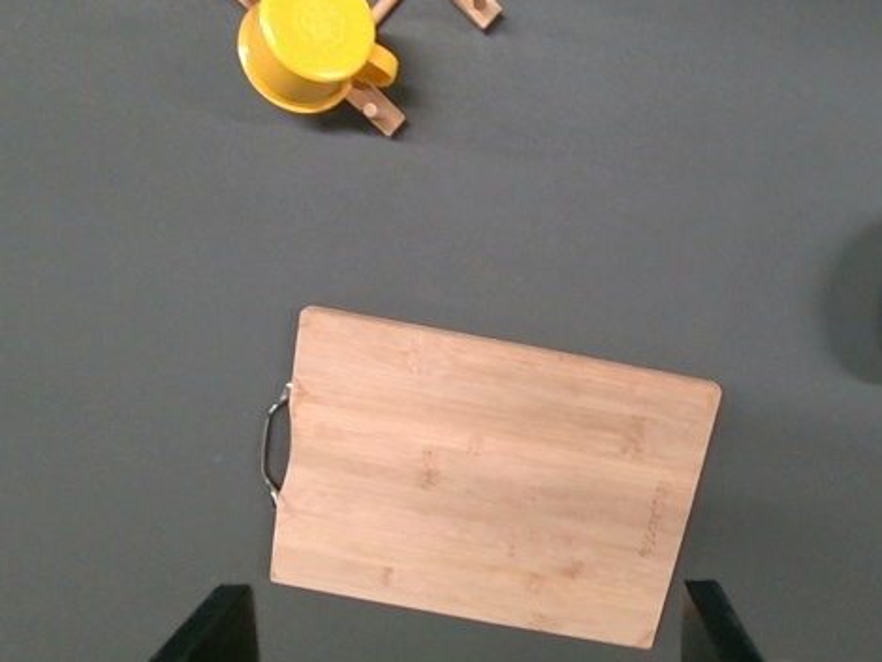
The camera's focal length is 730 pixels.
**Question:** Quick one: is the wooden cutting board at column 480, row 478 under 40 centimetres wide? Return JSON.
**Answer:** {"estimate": true}

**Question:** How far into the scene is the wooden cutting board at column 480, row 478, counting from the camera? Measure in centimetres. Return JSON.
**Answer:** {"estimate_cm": 58.5}

